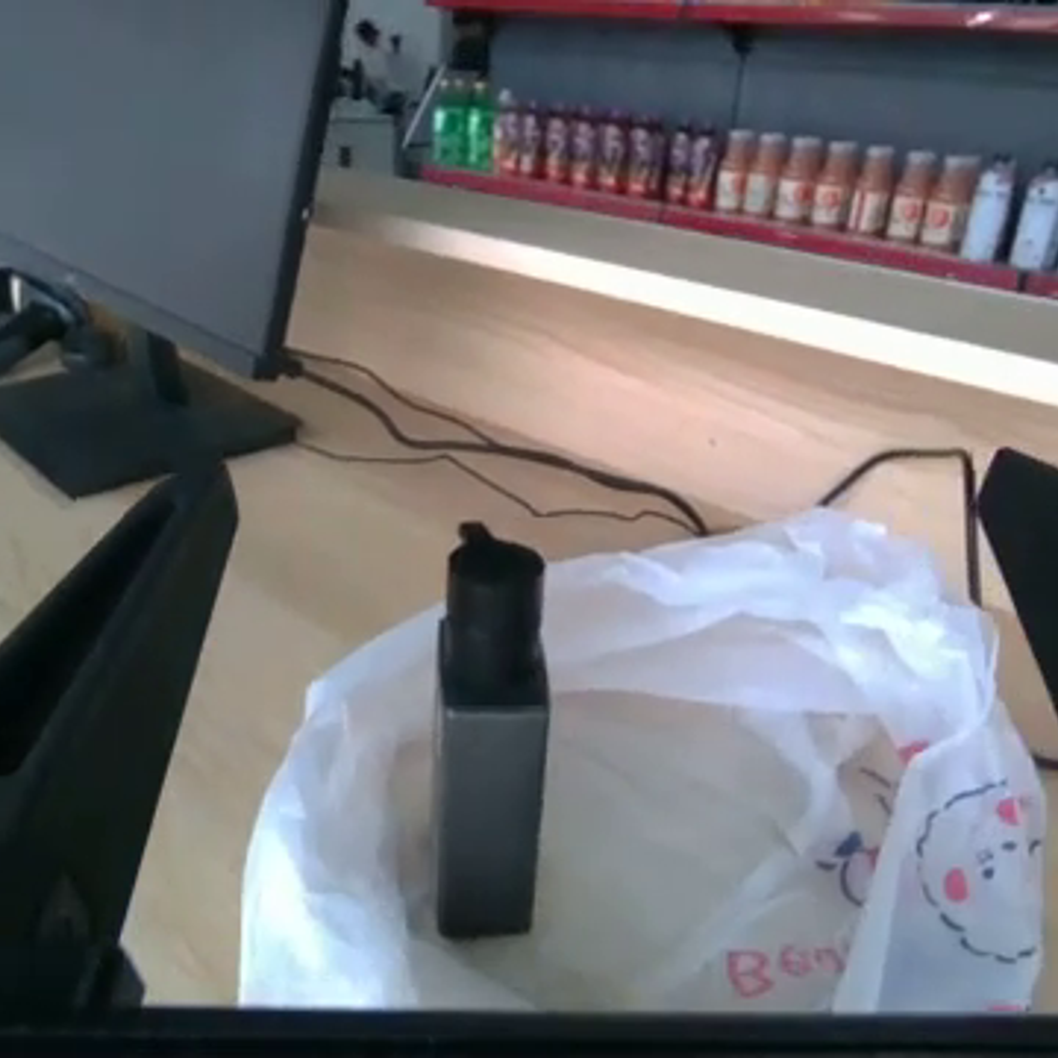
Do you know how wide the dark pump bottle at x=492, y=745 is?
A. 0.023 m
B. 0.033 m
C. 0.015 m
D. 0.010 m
B

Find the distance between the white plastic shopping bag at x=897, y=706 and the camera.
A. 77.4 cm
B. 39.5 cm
B

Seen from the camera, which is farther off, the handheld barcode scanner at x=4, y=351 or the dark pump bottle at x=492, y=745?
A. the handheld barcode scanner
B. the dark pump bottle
A

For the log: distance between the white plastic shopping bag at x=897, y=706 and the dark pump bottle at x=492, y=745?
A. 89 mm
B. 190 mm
B

